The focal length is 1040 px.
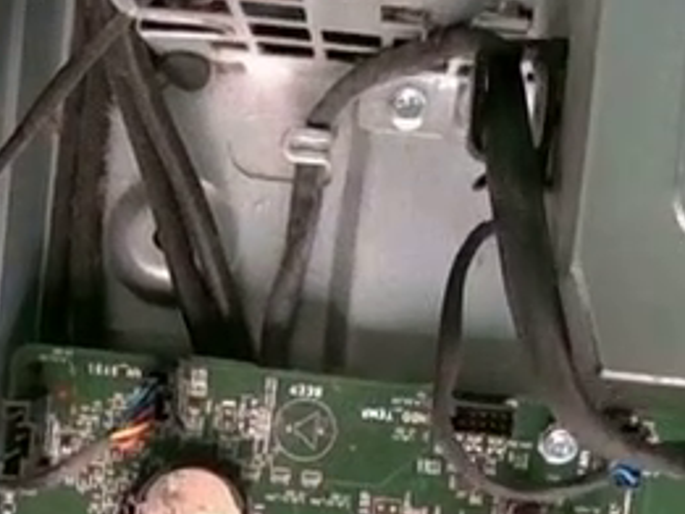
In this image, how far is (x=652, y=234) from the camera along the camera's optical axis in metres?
0.12

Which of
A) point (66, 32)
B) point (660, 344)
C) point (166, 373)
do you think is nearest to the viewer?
point (660, 344)

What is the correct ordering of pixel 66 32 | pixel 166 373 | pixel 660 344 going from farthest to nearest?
pixel 66 32 > pixel 166 373 > pixel 660 344

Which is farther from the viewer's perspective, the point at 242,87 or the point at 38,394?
the point at 242,87

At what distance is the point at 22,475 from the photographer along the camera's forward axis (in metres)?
0.19

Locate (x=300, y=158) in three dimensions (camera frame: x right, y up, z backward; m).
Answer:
(-0.009, 0.020, -0.218)

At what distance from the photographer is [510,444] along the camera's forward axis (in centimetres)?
20.4

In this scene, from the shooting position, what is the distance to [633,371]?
0.12 meters

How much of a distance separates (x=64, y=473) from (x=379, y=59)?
97 millimetres

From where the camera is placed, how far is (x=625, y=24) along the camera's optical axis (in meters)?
0.12

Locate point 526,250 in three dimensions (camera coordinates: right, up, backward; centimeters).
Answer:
(2.3, 0.1, -13.2)

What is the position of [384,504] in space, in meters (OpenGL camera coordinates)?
(0.008, -0.050, -0.204)

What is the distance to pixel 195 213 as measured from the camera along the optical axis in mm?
216

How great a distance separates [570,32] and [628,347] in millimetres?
43

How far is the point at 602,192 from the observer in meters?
0.12

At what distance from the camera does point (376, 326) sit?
22.1 cm

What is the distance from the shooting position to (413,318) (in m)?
0.22

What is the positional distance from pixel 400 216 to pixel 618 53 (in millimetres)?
100

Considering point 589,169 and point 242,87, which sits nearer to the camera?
point 589,169

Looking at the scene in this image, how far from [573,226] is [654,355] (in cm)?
1.8

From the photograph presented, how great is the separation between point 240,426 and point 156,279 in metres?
0.04

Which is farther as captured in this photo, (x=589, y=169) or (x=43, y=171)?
(x=43, y=171)

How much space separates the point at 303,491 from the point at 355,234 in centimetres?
5.5
